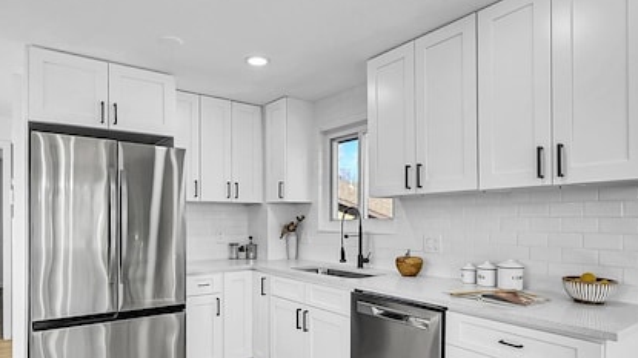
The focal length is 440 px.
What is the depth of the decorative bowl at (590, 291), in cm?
200.6
